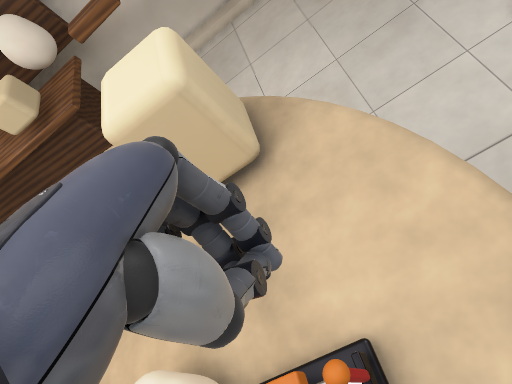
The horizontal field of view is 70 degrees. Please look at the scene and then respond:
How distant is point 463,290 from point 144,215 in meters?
0.463

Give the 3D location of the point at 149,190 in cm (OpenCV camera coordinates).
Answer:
(-3.2, 0.0, 11.1)

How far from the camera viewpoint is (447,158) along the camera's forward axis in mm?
529

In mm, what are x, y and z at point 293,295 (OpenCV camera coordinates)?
(58, 161, 572)

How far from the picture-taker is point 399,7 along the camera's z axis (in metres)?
1.686

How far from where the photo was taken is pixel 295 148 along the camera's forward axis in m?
0.688

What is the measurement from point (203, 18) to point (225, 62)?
1.424 ft

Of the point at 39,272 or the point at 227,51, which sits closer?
the point at 39,272

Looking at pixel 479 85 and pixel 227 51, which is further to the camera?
pixel 227 51

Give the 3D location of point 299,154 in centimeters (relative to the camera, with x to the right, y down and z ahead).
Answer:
(8.0, -6.9, 67.7)

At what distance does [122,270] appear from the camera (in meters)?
0.090

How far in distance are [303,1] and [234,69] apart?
544 mm

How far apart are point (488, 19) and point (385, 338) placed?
4.810 ft

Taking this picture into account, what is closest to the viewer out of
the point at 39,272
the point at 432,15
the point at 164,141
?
the point at 39,272

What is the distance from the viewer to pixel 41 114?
1.973 meters

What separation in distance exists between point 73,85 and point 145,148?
2.061 metres

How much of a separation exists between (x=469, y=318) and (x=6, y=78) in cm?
208.0

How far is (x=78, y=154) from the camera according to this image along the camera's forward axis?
82.48 inches

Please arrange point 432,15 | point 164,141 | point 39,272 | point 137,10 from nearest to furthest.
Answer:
point 39,272 < point 164,141 < point 432,15 < point 137,10

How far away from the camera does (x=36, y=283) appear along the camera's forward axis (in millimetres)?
73

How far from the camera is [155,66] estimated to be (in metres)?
0.568

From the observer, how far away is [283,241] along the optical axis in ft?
2.037
